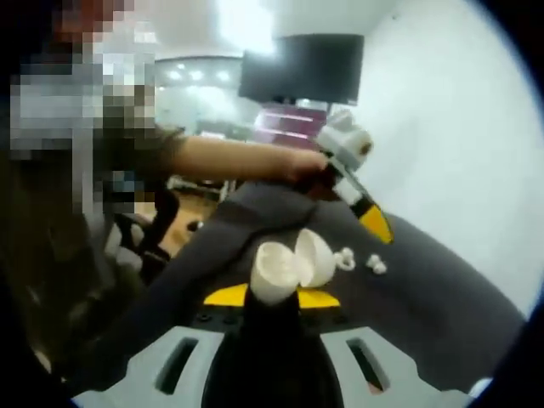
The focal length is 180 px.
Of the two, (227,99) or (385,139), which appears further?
(227,99)

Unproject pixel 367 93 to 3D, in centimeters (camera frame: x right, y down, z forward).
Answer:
(73.9, -86.8, 105.6)

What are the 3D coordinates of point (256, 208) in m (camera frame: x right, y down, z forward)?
(-0.029, 0.007, 0.329)

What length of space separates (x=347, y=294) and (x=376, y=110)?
4.112ft

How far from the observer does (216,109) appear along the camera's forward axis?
232.3 cm

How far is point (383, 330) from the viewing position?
9.8 cm

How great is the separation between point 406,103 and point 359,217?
0.96 metres

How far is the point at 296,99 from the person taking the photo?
713 mm

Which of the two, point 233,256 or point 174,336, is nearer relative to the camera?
point 174,336

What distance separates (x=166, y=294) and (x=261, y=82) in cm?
95.9

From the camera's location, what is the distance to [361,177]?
3.714 feet

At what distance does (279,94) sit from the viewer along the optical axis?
738 millimetres

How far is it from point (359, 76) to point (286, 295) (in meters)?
0.75

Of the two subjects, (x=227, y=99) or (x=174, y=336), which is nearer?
(x=174, y=336)

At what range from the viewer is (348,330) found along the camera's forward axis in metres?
0.06

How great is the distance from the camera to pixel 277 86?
72.7 centimetres

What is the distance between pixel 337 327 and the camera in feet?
0.20

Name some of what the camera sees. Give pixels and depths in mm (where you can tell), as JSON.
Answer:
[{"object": "open white charging case", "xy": [289, 269]}, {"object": "dark screen", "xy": [301, 68], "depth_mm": 629}]
